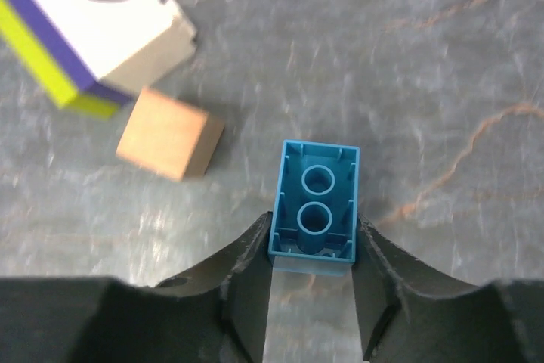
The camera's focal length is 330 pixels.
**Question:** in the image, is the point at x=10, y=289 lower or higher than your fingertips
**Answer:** The point at x=10, y=289 is lower in the image.

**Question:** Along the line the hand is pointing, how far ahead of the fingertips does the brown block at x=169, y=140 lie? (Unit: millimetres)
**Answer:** 18 millimetres along the approach axis.

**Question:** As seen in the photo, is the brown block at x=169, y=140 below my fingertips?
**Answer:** No.

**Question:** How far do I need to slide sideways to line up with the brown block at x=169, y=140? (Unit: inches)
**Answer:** Maybe 2.3 inches left.

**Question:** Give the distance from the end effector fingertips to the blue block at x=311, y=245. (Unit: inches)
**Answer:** I'd put it at 1.0 inches.

